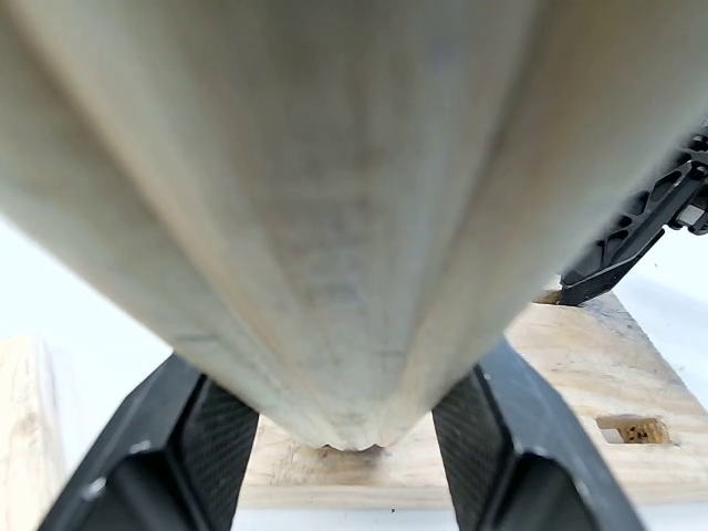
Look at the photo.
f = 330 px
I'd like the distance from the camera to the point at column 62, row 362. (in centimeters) 15.6 centimeters.
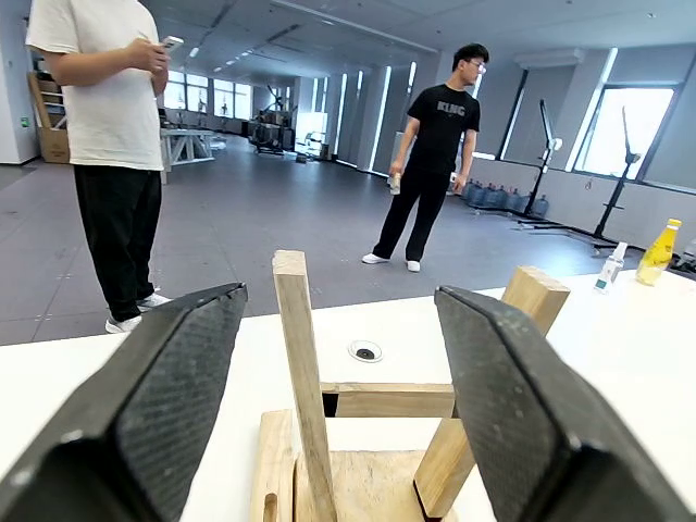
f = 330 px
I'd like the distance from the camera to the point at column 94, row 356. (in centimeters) 38.3 centimeters.
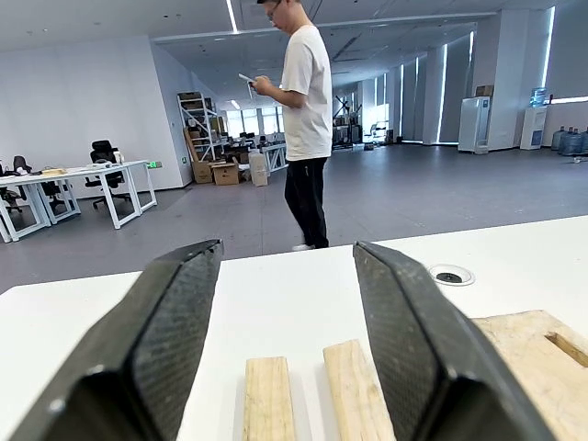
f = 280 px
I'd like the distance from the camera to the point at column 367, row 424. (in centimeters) 18.3 centimeters.
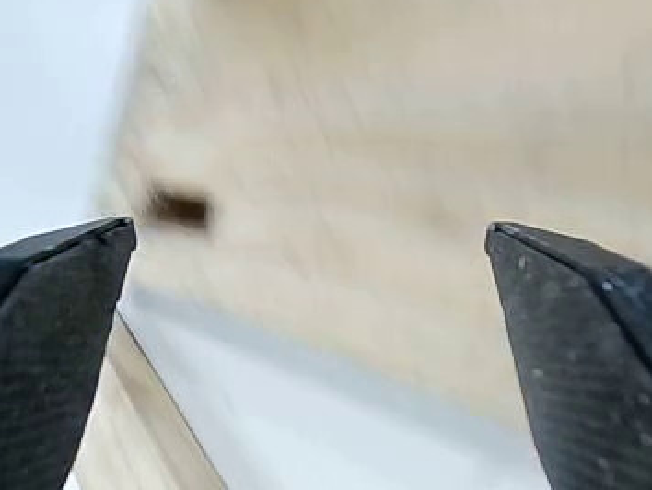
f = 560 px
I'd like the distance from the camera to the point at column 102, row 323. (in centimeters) 8.9 centimeters.
